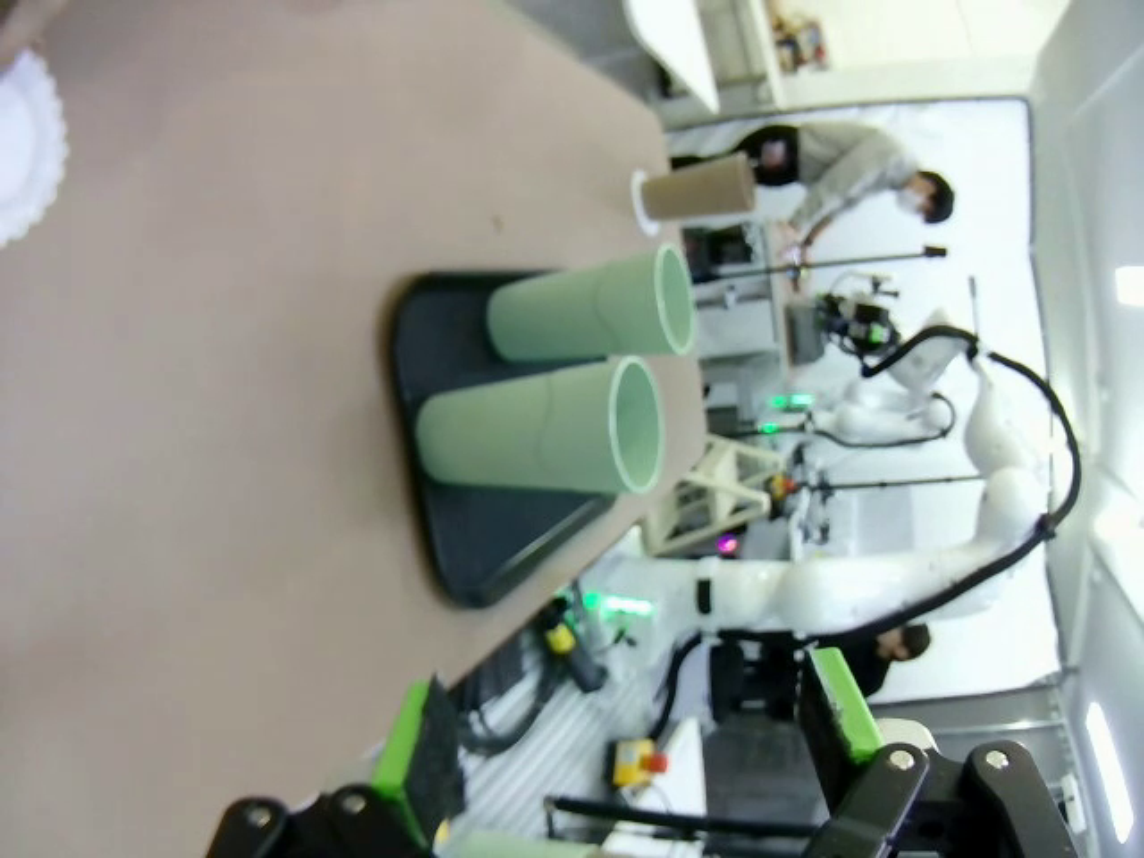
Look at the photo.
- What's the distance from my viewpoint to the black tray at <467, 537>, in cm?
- About 50.5 cm.
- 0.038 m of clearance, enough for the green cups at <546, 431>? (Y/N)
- N.
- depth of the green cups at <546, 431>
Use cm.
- About 40.1 cm.
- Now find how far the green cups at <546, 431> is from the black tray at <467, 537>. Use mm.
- About 148 mm.
